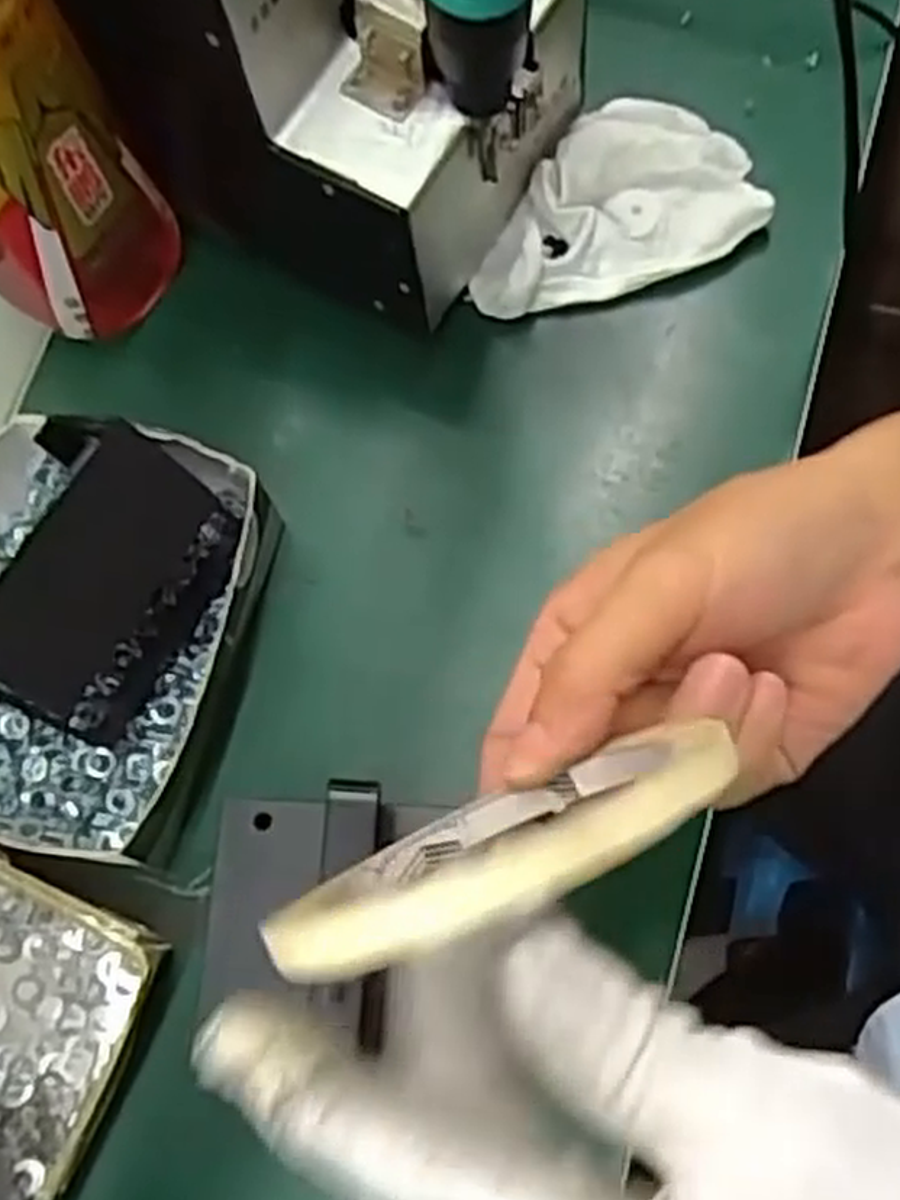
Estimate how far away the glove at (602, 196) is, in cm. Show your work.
Endpoints: (474, 307), (767, 190)
True size ≈ 12.6 cm
Size in the image = √((767 − 474)² + (307 − 190)²) = 315 px
Focal length ≈ 1130 px
Distance from the camera = focal length × true size / size in the image = 1130 × 12.6 / 315 = 45.2 cm
